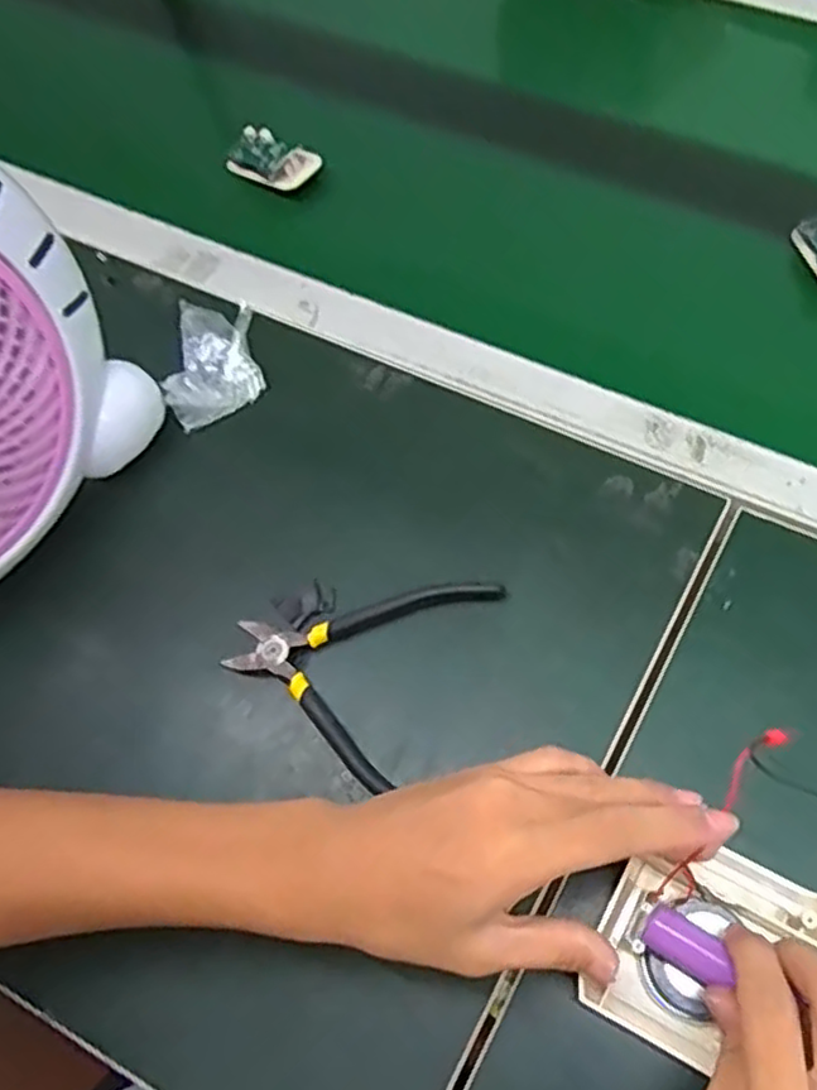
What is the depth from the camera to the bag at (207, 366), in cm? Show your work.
Edge pixels: (187, 301), (187, 433)
Actual size across the line of sight: about 8.4 cm
Size in pixels = 433 - 301 = 132 px
Focal length: about 810 px
Depth = focal length * actual size / size in pixels = 810 * 8.4 / 132 = 51.5 cm
